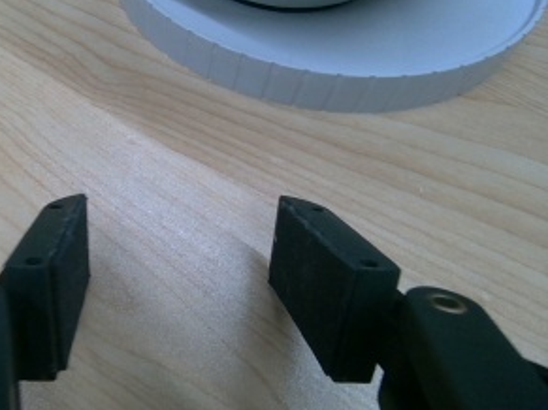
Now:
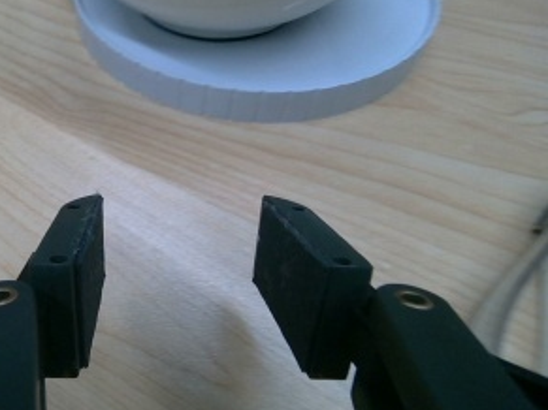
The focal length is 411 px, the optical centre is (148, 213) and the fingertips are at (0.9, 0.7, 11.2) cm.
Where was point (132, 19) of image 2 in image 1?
out of view
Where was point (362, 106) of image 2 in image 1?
[449, 98]
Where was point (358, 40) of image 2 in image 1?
[451, 20]
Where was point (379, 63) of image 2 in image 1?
[476, 49]
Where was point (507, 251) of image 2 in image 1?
out of view
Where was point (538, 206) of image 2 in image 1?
out of view
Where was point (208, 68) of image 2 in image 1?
[274, 43]
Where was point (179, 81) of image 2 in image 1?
[240, 57]
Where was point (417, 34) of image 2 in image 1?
[522, 19]
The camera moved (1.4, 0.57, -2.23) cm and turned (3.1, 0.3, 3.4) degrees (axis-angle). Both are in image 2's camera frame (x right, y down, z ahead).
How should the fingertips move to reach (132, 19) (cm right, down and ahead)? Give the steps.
Match in image 1: out of view, so can't triangulate
Depth by eye ~ 17.9 cm
Right of the camera = (x - centre x) * depth / focal length = (132 - 148) * 17.9 / 411 = -0.7 cm
Down from the camera = (y - centre y) * depth / focal length = (19 - 213) * 17.9 / 411 = -8.4 cm
Offset = (right, down, depth) - fingertips = (-0.7, -8.4, 17.9) - (0.9, 0.7, 11.2) = (-1.6, -9.1, 6.7) cm
Between the fingers? no
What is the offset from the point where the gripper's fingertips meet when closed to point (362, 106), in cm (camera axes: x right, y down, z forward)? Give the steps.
Match in image 1: (449, 98)
Lens distortion: small
Corrected for the turn = (449, 98) rotated by (-3.1, -0.3, -3.4) degrees = (435, 105)
Shift in x = 435 - 362 = 73 px
Pixels from centre = 435 - 148 = 287 px
Depth = (focal length * move right - pixels from centre * move ahead) / shift = (411 * 1.4 - 287 * (-2.23)) / 73 = (575.4 - (-640.01)) / 73 = 1215.41 / 73 = 16.6 cm
Right of the camera = (x - centre x) * depth / focal length = (362 - 148) * 16.6 / 411 = 8.6 cm
Down from the camera = (y - centre y) * depth / focal length = (106 - 213) * 16.6 / 411 = -4.3 cm
Offset = (right, down, depth) - fingertips = (8.6, -4.3, 16.6) - (0.9, 0.7, 11.2) = (7.7, -5.0, 5.4) cm
Between the fingers? no
